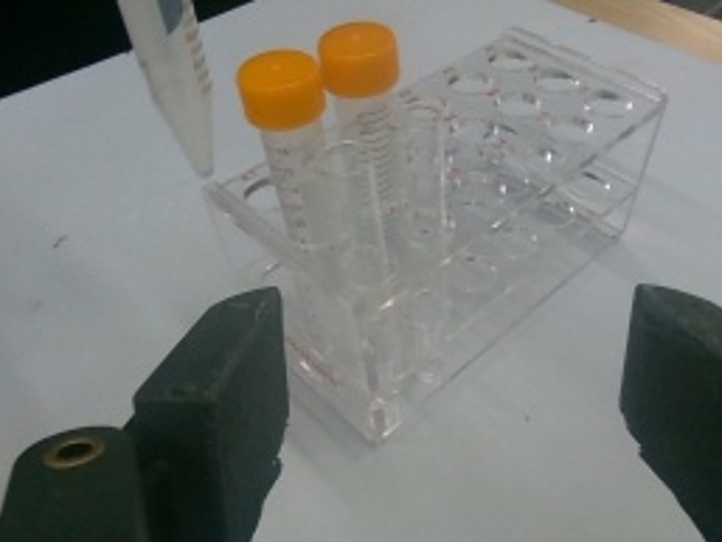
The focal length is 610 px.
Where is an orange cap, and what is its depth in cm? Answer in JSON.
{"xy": [358, 46], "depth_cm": 15.5}
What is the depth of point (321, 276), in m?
0.174
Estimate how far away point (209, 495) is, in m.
0.073
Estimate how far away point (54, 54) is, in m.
0.477
